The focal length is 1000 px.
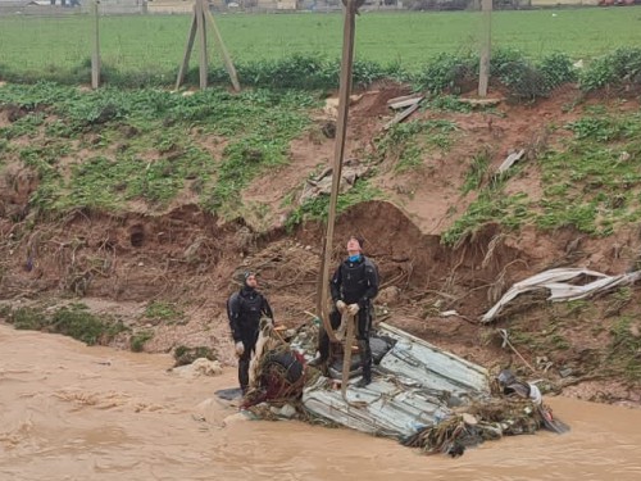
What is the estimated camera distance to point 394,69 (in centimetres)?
1774

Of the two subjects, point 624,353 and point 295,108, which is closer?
point 624,353

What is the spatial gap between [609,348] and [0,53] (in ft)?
60.2

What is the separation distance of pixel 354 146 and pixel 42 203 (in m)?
5.16

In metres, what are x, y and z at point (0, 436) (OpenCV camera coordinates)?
(-3.24, 1.99, 10.03)

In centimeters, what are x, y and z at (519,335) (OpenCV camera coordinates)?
(232, 111, 1167)

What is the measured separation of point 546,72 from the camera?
15337 mm

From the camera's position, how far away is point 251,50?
2378 centimetres

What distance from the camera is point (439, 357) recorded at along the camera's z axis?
409 inches

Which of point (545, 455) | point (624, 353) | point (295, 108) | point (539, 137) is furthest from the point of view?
point (295, 108)

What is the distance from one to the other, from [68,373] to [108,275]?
10.1 feet

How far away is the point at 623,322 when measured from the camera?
36.8ft

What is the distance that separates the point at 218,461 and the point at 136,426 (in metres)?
1.30

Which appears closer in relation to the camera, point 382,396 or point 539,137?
point 382,396

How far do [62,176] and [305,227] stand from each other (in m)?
4.92

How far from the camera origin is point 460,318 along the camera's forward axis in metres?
12.3

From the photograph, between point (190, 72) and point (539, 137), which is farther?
point (190, 72)

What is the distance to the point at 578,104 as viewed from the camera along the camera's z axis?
14.8 m

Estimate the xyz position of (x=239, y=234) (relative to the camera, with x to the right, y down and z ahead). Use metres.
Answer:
(-1.18, -0.09, 14.44)

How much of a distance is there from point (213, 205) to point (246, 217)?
66 cm

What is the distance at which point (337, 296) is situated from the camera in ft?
34.2

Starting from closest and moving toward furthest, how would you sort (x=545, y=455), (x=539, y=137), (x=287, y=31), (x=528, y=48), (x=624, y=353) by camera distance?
(x=545, y=455) → (x=624, y=353) → (x=539, y=137) → (x=528, y=48) → (x=287, y=31)

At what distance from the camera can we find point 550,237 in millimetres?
12346
